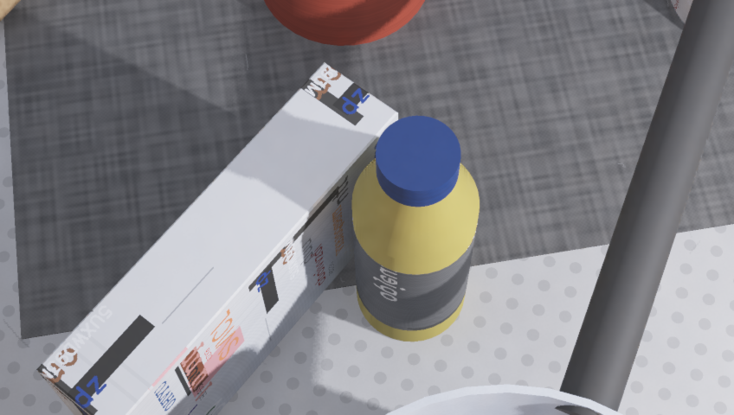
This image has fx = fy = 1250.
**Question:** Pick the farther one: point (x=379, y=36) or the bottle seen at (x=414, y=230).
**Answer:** point (x=379, y=36)

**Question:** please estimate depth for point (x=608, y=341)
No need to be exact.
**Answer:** 45 cm

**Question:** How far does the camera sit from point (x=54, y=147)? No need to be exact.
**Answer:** 59 cm

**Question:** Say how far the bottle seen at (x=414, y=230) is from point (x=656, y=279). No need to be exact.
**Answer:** 9 cm

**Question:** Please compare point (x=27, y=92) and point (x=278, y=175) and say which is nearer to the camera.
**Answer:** point (x=278, y=175)

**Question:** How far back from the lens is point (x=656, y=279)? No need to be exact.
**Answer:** 46 cm

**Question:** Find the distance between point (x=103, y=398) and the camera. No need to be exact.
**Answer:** 45 cm

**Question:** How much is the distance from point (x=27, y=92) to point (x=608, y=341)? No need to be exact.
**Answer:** 32 cm

